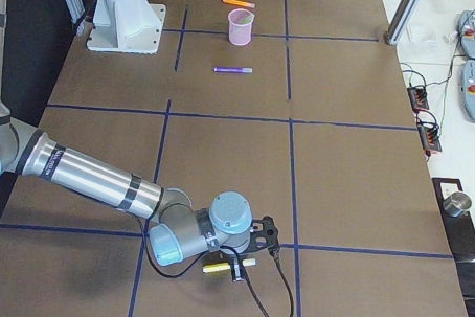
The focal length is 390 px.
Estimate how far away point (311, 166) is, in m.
1.15
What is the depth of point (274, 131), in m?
1.22
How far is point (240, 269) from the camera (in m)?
0.87
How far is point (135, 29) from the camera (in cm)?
143.8
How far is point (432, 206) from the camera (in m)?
1.07
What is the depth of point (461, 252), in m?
1.05
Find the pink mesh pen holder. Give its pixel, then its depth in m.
(240, 24), 1.387 m
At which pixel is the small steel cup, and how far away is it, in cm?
(456, 203), 108.3 cm
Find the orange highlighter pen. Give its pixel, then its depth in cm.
(247, 4), 157.2 cm
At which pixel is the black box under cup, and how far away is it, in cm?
(460, 231), 106.7 cm
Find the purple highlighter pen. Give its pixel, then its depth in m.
(218, 68), 1.364 m
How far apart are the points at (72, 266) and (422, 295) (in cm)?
86.5
